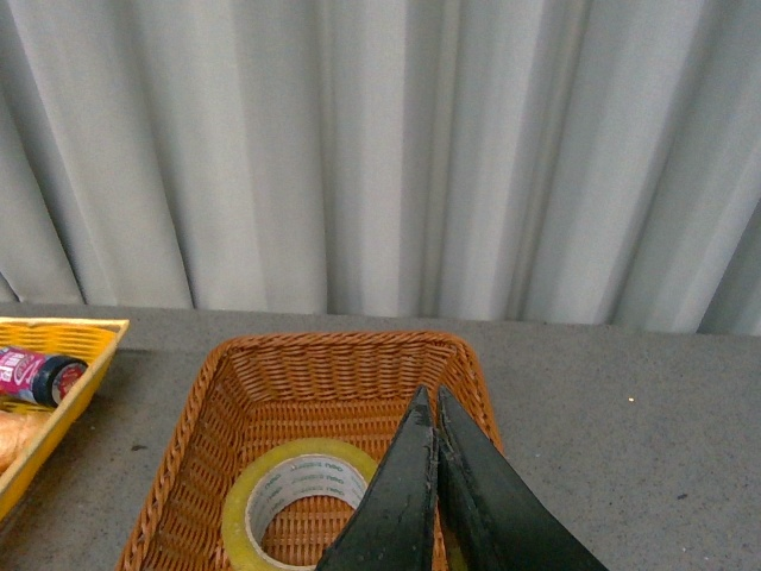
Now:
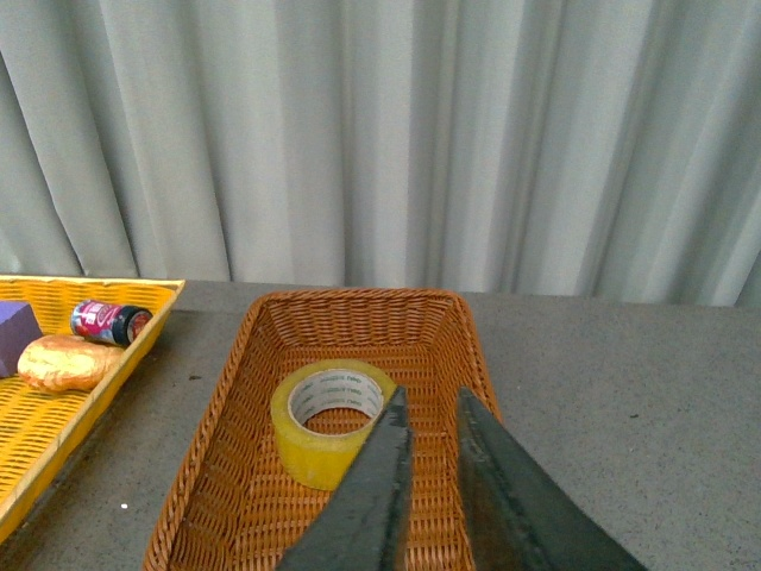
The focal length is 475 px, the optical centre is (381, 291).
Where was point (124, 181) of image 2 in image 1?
[57, 193]
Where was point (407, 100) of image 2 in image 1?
[400, 97]
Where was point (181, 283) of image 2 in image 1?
[124, 323]
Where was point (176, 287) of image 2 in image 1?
[119, 328]
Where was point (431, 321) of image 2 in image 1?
[429, 371]
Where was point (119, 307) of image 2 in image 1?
[43, 359]
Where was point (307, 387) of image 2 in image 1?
[273, 480]
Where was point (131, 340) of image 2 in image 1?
[58, 402]
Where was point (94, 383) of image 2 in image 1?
[3, 467]
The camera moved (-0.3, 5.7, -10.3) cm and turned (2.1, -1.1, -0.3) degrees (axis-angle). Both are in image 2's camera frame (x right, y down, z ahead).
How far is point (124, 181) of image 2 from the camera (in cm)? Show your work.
Same point in image 1: (57, 193)
Lens distortion: small
Corrected for the turn = (57, 193) rotated by (-2.1, 1.1, 0.3) degrees = (73, 211)
Shift in x = 73 - 124 = -51 px
Pixels from centre = 73 - 381 = -308 px
Depth = (focal length * move right - pixels from centre * move ahead) / shift = (475 * (-0.3) - (-308) * (-10.3)) / (-51) = (-142.5 - 3172.4) / (-51) = -3314.9 / (-51) = 65.0 cm
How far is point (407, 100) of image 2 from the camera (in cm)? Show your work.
Same point in image 1: (400, 97)
Lens distortion: small
Corrected for the turn = (400, 97) rotated by (-2.1, 1.1, 0.3) degrees = (410, 117)
Shift in y = 117 - 100 = 17 px
Pixels from centre = 117 - 291 = -174 px
Depth = (focal length * move down - pixels from centre * move ahead) / shift = (475 * 5.7 - (-174) * (-10.3)) / 17 = (2707.5 - 1792.2) / 17 = 915.3 / 17 = 53.8 cm
